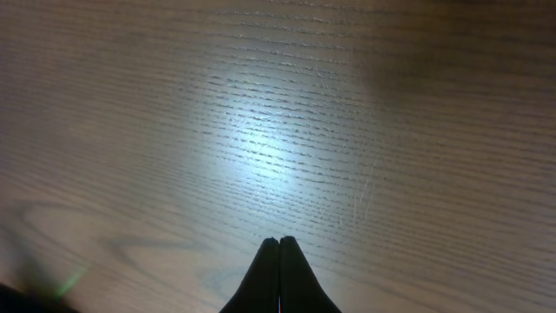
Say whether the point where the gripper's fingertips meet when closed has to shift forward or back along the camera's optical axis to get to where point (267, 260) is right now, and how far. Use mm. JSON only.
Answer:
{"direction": "back", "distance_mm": 20}

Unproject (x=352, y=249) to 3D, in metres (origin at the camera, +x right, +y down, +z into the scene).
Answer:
(0.049, 0.059, 0.178)

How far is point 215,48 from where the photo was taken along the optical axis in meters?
0.142

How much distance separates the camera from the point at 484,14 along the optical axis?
10.7 centimetres

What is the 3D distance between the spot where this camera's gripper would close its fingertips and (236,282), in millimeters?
152

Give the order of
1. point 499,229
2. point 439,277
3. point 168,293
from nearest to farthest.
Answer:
point 499,229 → point 439,277 → point 168,293

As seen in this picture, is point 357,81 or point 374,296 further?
point 374,296

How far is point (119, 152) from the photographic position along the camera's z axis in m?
0.196

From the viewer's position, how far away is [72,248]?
0.907 ft

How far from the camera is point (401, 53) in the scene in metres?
0.121

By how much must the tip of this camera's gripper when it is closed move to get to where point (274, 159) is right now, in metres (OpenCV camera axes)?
(0.000, -0.032, 0.068)

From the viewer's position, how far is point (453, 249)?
0.516ft

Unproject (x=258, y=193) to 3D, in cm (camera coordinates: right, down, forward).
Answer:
(-1.1, 2.4, 17.8)

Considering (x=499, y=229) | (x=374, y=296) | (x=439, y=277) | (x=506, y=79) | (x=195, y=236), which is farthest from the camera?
(x=195, y=236)

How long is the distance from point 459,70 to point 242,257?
178 mm

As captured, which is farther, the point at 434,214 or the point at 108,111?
the point at 108,111

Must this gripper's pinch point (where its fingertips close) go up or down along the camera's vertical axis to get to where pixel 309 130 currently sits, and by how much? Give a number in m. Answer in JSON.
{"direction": "up", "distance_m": 0.048}

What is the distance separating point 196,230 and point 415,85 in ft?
0.567

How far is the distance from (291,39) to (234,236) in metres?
0.138

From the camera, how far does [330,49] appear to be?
12.8 cm

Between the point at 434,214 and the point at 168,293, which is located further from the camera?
the point at 168,293

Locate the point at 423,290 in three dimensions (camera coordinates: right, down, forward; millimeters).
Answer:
(94, 86, 177)

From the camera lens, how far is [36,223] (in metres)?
0.273

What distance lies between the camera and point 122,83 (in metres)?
0.168

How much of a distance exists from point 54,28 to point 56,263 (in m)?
0.258

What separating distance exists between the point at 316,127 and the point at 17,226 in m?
0.329

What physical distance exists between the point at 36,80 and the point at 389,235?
248 millimetres
